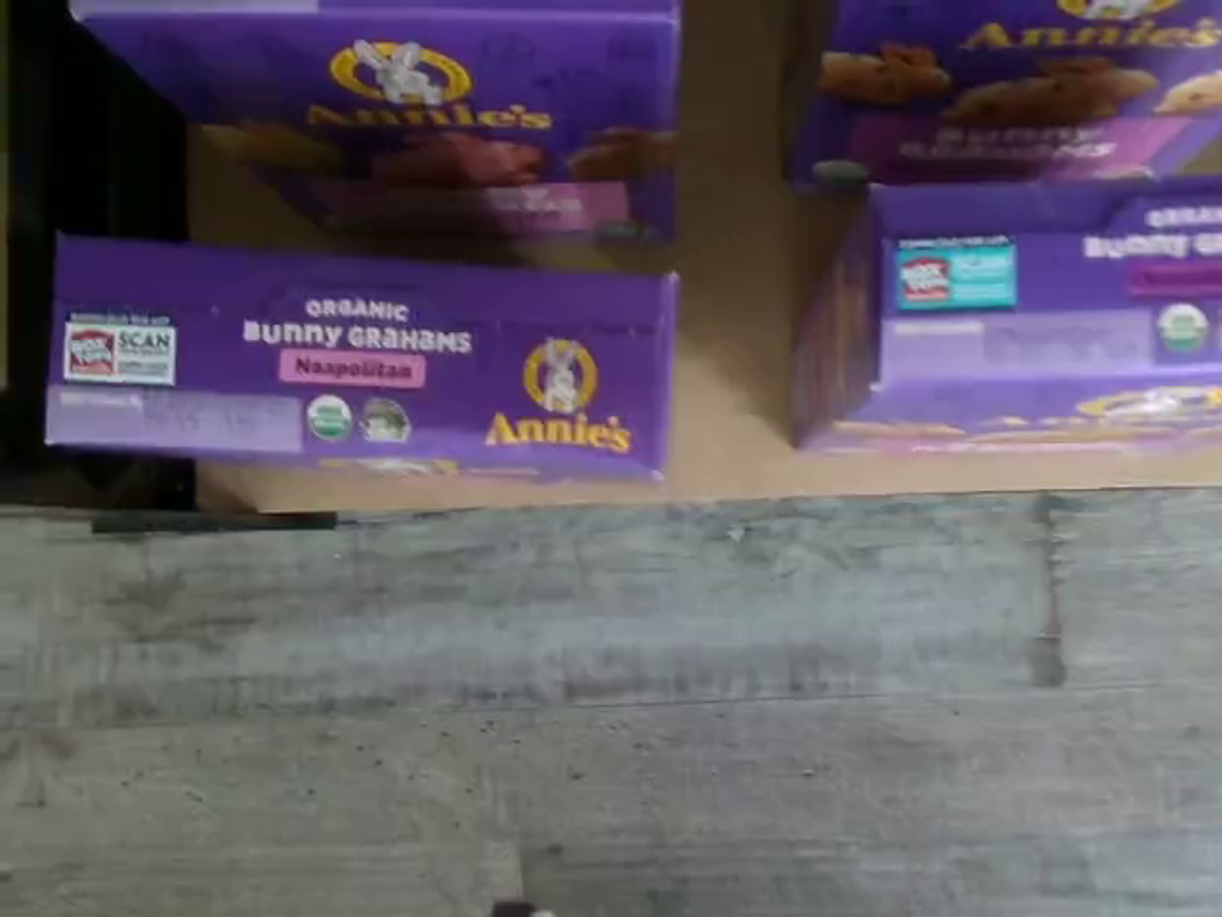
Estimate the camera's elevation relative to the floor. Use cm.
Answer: ~51.9 cm
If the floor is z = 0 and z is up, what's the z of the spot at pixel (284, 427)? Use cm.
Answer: ~27.4 cm
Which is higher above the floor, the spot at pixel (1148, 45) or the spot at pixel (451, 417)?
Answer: the spot at pixel (451, 417)
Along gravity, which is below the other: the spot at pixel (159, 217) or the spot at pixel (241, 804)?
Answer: the spot at pixel (241, 804)
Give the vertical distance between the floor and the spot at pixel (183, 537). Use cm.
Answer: ~0.0 cm
